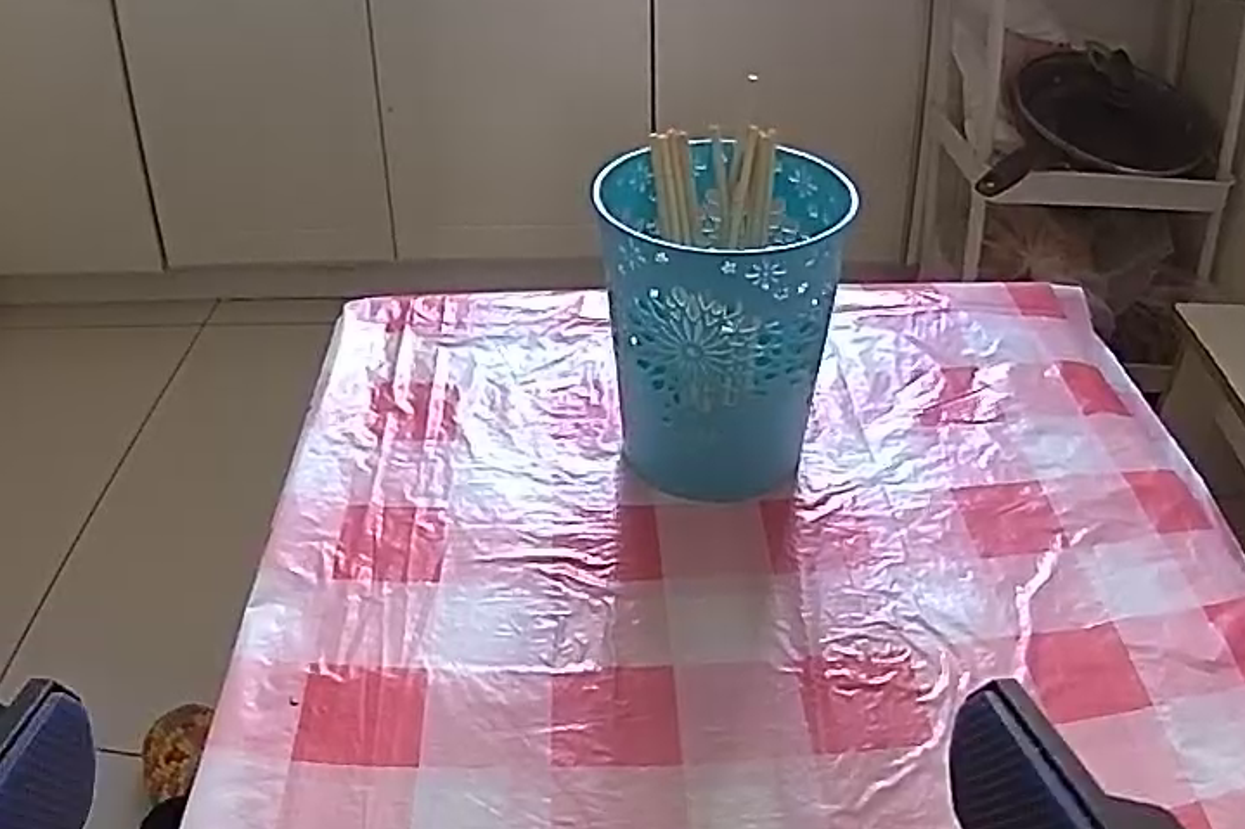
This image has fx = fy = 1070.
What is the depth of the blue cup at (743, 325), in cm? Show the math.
Actual size: about 10.7 cm
Edge pixels: (611, 327), (828, 324)
Size in the image = sqrt((828 - 611)^2 + (327 - 324)^2) = 217 px
Depth = focal length * actual size / size in the image = 1070 * 10.7 / 217 = 52.8 cm
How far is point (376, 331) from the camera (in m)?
0.704
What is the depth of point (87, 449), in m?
1.351
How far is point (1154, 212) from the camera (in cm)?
120.4
